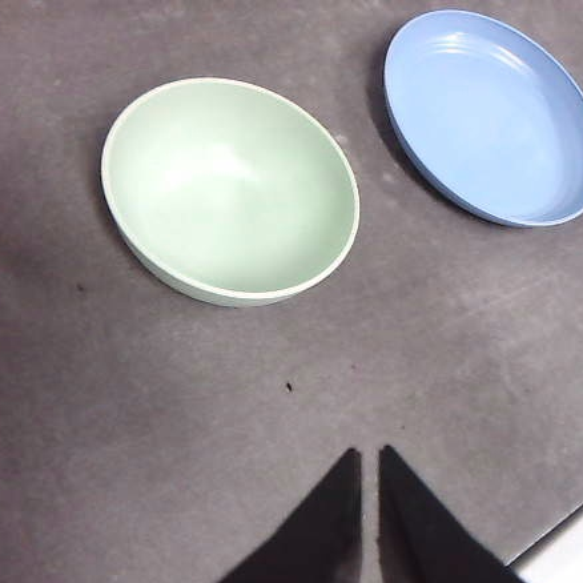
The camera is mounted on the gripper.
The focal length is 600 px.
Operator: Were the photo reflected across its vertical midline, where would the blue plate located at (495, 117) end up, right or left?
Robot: Left.
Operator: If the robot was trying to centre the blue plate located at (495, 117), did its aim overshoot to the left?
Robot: Yes.
